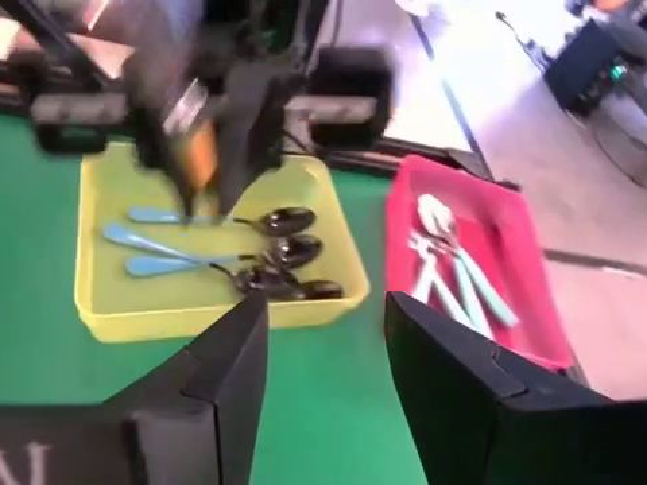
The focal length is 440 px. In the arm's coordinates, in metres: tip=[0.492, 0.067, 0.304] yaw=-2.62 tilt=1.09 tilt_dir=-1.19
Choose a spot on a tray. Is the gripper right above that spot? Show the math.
Tray: at (103, 317)
Spot straight below the gripper: below the image
Offset right in the image ≈ -0.098 m
Offset up in the image ≈ 0.112 m
Image right, in the arm's axes = (cos(yaw), sin(yaw)) = (cos(-2.62), sin(-2.62)) = (-0.867, -0.498)
Image up, in the arm's axes = (-sin(yaw), cos(yaw)) = (0.498, -0.867)
Move = offset right × image right + offset up × image up = -0.098 × (-0.867, -0.498) + 0.112 × (0.498, -0.867) = (0.141, -0.048) m
Goal = tip + move = (0.492, 0.067) + (0.141, -0.048) = (0.633, 0.019) m
Distance to move = √(0.141² + (-0.048)²) = 0.149 m
Lined up (within 0.02 m)? 0.149 ≥ 0.02, so no
